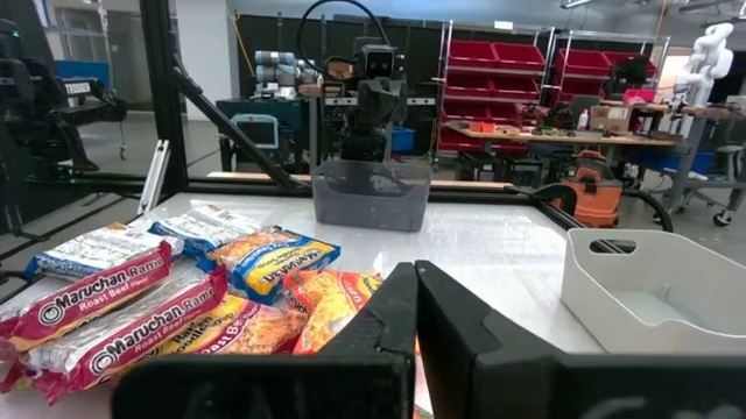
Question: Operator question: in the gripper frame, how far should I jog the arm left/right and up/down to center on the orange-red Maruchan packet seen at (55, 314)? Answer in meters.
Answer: 0.233 to the left, 0.103 down

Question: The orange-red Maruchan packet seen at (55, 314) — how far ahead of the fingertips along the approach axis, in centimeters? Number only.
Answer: 12.1

